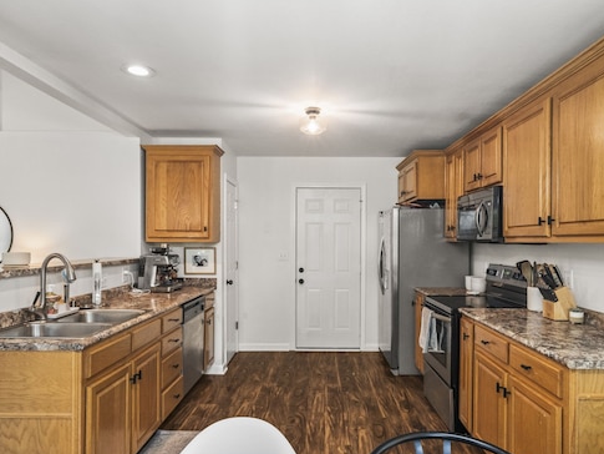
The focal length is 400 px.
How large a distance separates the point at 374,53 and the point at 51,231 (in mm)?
3370

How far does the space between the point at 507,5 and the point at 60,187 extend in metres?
3.88

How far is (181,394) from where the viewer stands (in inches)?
125

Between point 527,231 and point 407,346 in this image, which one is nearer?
point 527,231

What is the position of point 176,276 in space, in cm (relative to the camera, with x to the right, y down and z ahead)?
(-124, 49, 401)

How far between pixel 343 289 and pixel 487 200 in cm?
240

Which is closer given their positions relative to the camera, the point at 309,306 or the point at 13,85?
the point at 13,85

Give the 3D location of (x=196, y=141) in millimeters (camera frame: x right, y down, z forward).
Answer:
(-1068, -864, 4109)

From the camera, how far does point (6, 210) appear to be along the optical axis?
395cm

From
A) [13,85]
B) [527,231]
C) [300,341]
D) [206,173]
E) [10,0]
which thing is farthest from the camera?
[300,341]

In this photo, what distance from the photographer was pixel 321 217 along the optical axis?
4.95 meters

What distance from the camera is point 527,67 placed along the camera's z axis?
2345mm

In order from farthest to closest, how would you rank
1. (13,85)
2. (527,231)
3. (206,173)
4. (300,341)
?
1. (300,341)
2. (206,173)
3. (13,85)
4. (527,231)

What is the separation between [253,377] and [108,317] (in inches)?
67.9

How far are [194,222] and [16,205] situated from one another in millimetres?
1693

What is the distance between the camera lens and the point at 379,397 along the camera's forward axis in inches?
134

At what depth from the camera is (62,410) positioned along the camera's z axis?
1858 millimetres

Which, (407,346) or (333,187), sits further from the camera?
(333,187)

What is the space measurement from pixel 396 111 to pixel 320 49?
1205 millimetres

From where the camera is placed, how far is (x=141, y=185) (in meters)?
3.87

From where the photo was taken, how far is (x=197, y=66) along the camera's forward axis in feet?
7.99

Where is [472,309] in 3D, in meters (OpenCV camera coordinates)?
(1.18, 0.57, 2.69)

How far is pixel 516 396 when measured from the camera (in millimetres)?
1982
